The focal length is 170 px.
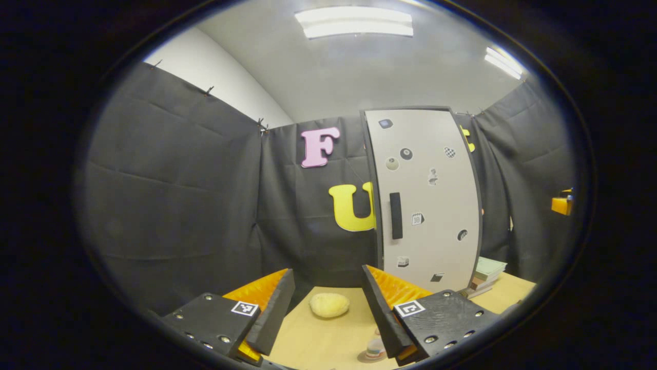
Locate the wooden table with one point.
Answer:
[318,339]

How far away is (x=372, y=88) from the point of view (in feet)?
6.622

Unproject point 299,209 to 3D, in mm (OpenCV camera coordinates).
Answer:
(-179, 165, 1030)

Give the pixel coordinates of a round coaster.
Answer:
(365, 357)

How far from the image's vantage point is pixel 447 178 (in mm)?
432

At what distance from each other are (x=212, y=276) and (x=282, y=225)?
0.592 m

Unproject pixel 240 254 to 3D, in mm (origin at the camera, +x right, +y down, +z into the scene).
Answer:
(-536, 477, 835)

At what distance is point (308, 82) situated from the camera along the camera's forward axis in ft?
6.396

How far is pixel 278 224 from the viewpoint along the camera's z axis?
3.342ft

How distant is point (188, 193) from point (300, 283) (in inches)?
36.51

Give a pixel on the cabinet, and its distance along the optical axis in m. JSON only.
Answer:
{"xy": [428, 200], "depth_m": 0.444}

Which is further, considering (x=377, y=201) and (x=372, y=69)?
(x=372, y=69)

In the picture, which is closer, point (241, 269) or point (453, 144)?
point (453, 144)

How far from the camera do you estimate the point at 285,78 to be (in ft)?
5.953

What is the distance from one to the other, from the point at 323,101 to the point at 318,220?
2370 millimetres

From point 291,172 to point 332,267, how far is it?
2.521ft

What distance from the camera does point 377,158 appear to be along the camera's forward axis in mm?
532

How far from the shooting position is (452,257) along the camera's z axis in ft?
1.210

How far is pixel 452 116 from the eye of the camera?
1.495 feet

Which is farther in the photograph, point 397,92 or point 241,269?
point 397,92
